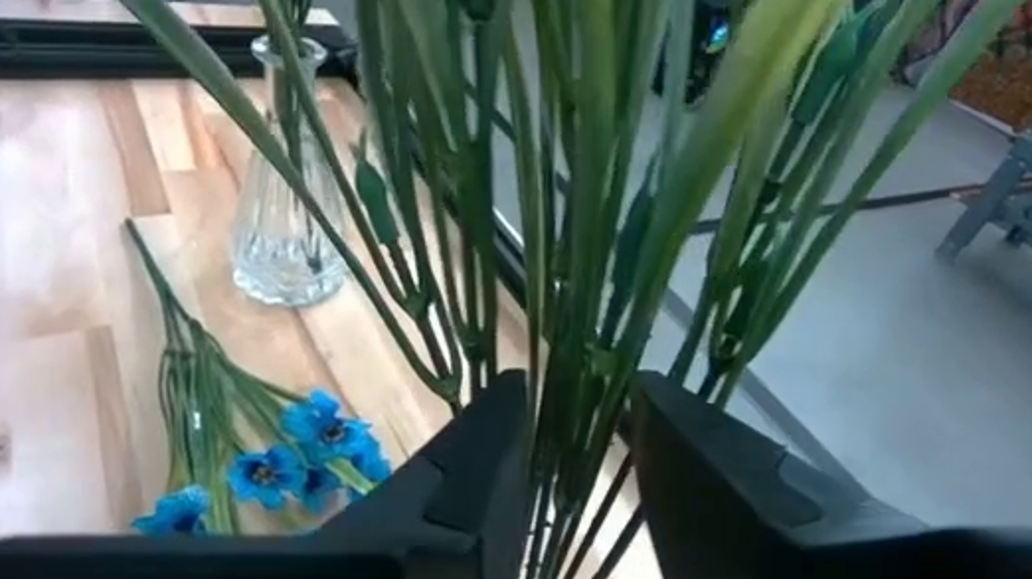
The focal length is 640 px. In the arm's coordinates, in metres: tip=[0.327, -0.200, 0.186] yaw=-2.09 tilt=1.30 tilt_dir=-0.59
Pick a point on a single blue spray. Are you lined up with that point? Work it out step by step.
Single blue spray: pixel (259, 463)
Where the gripper would land if it went straight down: (593, 402)
Error right in the image ≈ -0.088 m
Error up in the image ≈ 0.093 m, after correcting for the viewing angle (in raw pixels, the point is below the landing spot)
Image right, in the arm's axes = (cos(yaw), sin(yaw)) = (cos(-2.09), sin(-2.09)) = (-0.496, -0.868)
Image up, in the arm's axes = (-sin(yaw), cos(yaw)) = (0.868, -0.496)
Move = error right × image right + error up × image up = -0.088 × (-0.496, -0.868) + 0.093 × (0.868, -0.496) = (0.124, 0.030) m
Target = tip + move = (0.327, -0.200) + (0.124, 0.030) = (0.451, -0.170) m
Length of the move = √(0.124² + 0.030²) = 0.128 m
Lined up (within 0.02 m)? 0.128 ≥ 0.02, so no
